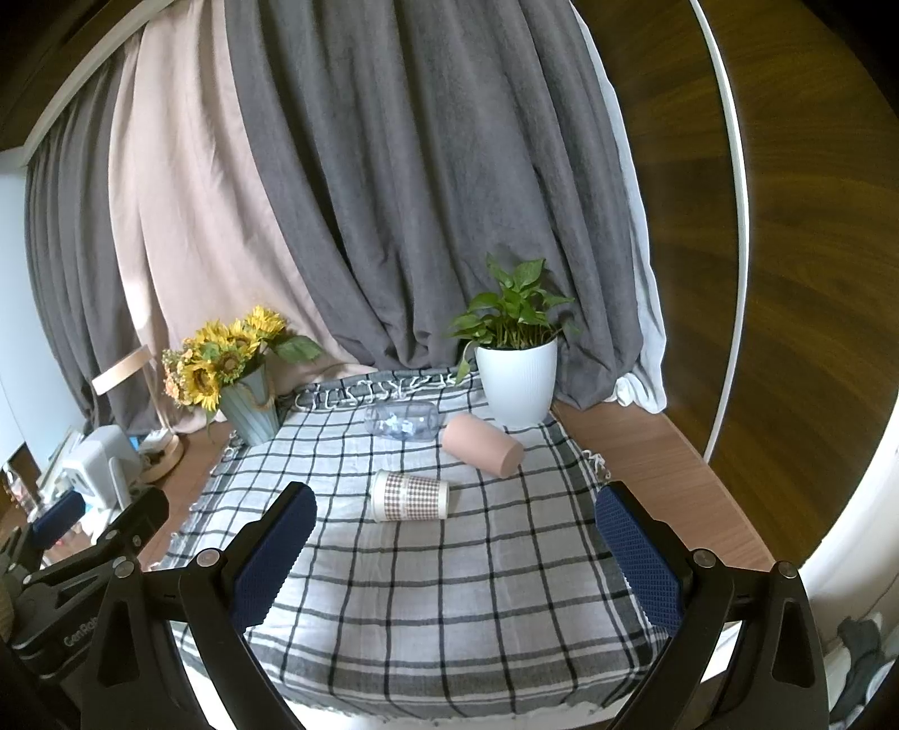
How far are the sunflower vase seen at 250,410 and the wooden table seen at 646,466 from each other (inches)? 29 inches.
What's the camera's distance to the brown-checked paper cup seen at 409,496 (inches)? 16 inches.
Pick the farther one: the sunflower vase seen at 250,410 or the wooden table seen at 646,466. The sunflower vase.
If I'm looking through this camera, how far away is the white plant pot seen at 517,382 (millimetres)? 537 millimetres.
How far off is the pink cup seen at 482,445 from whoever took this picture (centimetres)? 48 centimetres.
